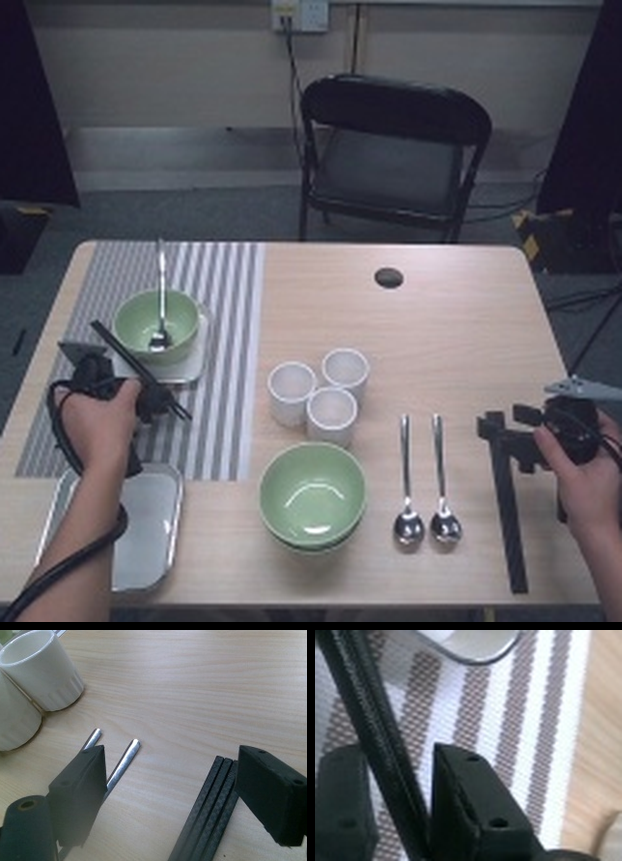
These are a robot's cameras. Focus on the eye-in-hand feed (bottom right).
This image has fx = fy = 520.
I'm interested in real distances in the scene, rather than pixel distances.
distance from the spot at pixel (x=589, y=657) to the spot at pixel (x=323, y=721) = 0.141 meters.
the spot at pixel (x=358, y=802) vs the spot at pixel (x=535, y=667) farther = The spot at pixel (x=535, y=667).
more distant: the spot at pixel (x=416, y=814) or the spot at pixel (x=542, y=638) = The spot at pixel (x=542, y=638).
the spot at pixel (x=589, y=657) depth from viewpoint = 0.230 meters.
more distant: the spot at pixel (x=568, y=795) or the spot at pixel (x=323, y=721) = The spot at pixel (x=568, y=795).
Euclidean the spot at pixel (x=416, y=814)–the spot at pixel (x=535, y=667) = 0.115 meters.
